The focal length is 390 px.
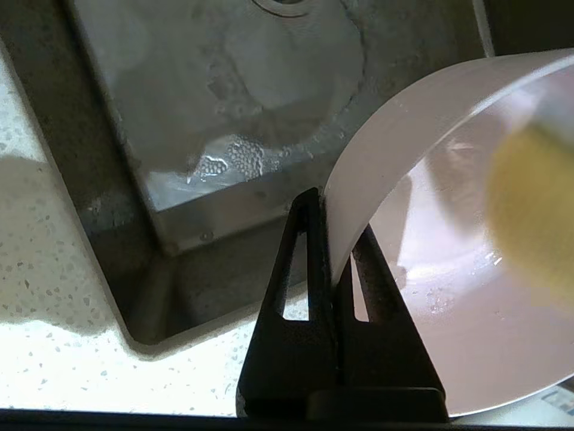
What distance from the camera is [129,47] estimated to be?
1.309 feet

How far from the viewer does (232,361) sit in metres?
0.24

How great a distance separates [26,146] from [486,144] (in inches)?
9.02

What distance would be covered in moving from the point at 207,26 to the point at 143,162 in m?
0.16

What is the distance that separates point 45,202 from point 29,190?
0.01 m

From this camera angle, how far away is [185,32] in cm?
41.1

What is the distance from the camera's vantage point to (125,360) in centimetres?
23.0

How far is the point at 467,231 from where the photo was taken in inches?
6.63

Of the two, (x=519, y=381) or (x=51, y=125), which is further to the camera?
(x=51, y=125)

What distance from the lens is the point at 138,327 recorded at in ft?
0.79

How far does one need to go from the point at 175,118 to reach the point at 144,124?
3.3 centimetres

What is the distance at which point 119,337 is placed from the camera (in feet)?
0.74

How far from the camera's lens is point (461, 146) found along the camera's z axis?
152 mm

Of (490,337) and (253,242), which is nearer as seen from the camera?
(490,337)

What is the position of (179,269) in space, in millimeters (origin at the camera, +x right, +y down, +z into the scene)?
(-113, 57, 406)

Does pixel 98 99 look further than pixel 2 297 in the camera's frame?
Yes

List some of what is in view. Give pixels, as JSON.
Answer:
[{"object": "sponge", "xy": [569, 239]}]

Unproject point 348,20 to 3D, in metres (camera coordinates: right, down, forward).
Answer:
(0.072, -0.227, 0.454)
